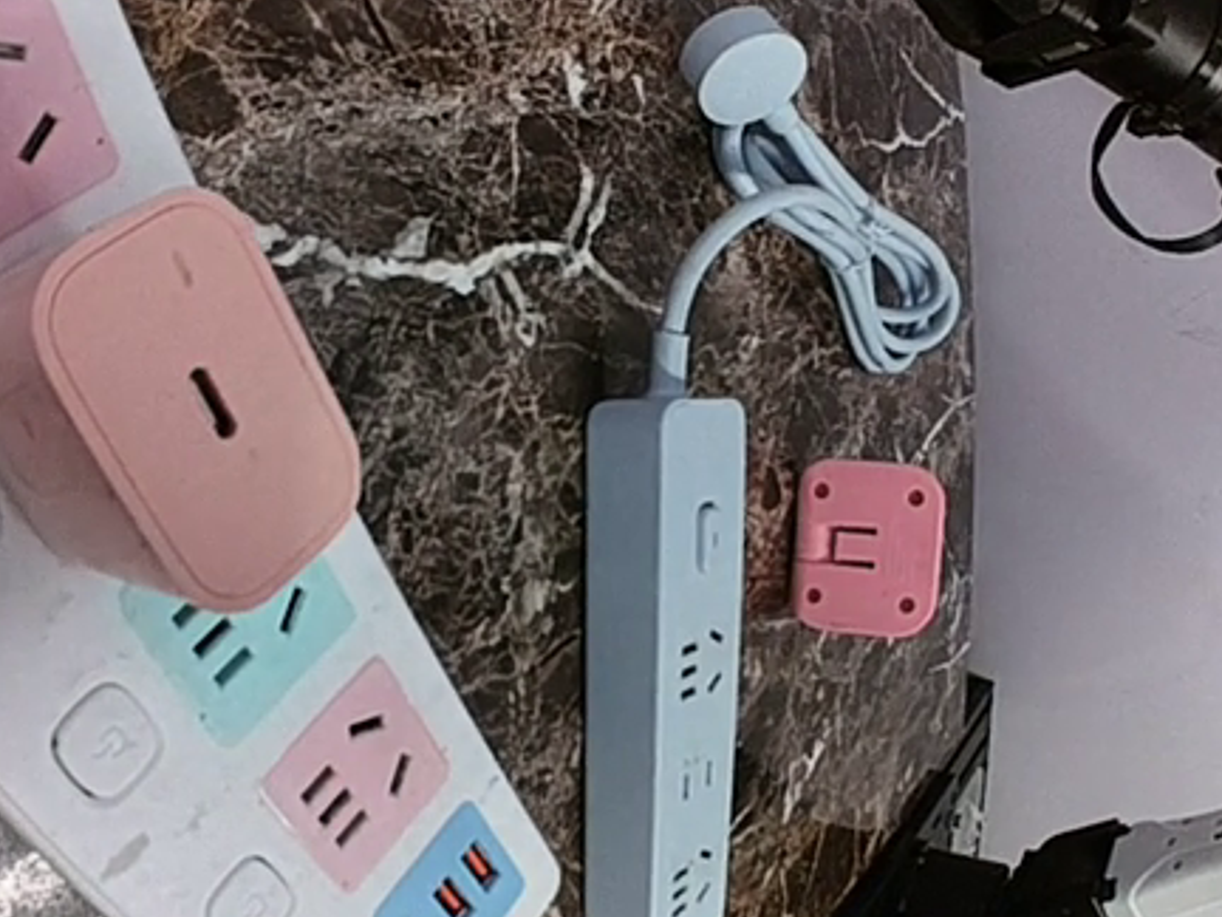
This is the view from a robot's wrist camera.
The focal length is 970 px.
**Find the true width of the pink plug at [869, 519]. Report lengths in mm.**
Probably around 54 mm.

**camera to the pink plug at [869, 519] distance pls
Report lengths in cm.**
35.2 cm.

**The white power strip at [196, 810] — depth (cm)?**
Depth: 13.9 cm.

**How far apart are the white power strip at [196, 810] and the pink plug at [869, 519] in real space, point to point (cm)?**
~27.1 cm

